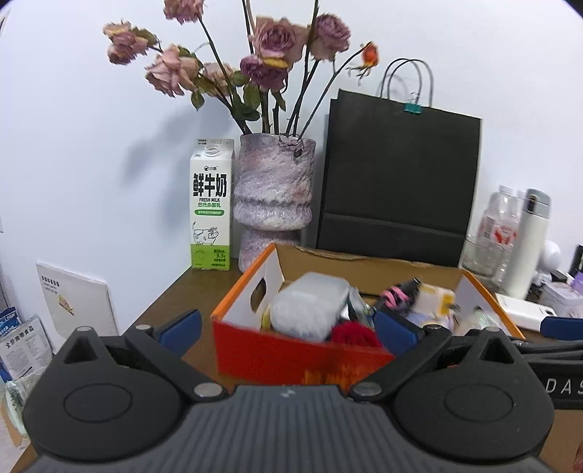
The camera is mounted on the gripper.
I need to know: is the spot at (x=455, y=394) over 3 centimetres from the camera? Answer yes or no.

Yes.

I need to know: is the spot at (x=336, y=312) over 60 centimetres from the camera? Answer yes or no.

No.

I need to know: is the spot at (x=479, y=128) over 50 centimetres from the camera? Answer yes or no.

No.

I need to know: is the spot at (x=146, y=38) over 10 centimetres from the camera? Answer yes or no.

Yes.

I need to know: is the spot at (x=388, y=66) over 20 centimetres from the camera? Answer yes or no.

Yes.

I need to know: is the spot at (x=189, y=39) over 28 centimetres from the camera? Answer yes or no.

Yes.

